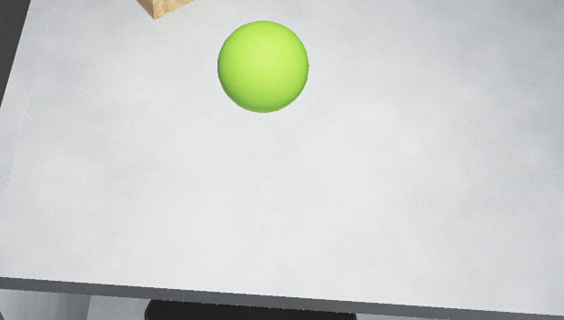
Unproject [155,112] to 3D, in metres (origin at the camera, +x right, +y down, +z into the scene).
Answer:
(-0.060, -0.022, 0.409)

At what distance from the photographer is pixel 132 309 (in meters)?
0.613

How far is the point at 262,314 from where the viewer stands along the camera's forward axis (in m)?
0.609

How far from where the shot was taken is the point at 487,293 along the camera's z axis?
0.369 m

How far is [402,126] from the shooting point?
0.415 m

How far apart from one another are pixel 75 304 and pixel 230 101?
0.715 ft

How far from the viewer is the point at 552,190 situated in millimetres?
401

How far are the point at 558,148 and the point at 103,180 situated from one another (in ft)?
0.706

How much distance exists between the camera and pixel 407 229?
38.3cm

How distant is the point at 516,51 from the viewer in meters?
0.446

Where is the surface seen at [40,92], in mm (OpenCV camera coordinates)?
(-115, -32, 410)

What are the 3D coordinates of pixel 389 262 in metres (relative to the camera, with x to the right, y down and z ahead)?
(0.047, 0.044, 0.374)

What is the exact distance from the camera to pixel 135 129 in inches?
15.86

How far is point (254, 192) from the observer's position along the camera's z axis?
38.8cm
